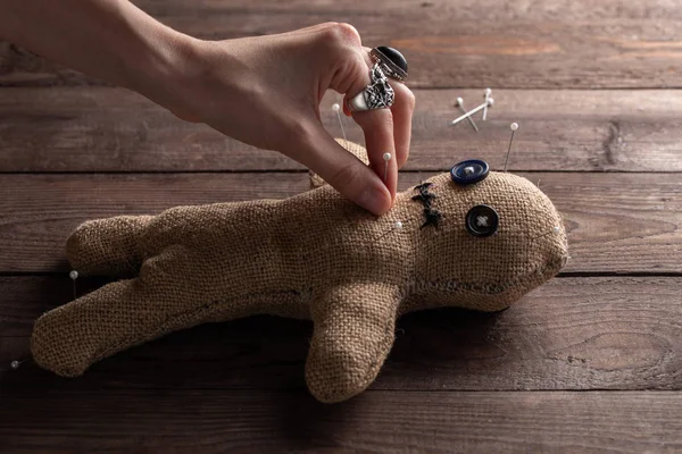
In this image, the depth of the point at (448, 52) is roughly 82.8 cm.
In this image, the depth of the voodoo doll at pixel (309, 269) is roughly 61.9 cm.
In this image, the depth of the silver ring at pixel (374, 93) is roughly 62.9 cm.
